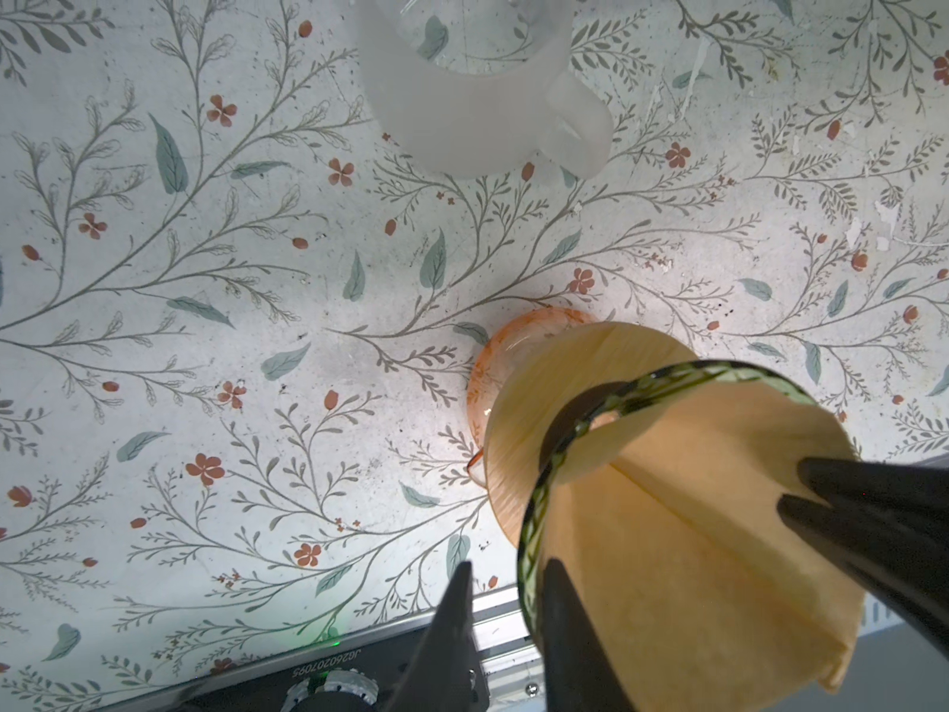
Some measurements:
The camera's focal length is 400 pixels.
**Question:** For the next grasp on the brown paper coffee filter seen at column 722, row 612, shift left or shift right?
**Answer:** right

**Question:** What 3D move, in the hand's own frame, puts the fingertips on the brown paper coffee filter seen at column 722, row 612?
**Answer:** 6.6 cm right, 3.1 cm down and 1.3 cm forward

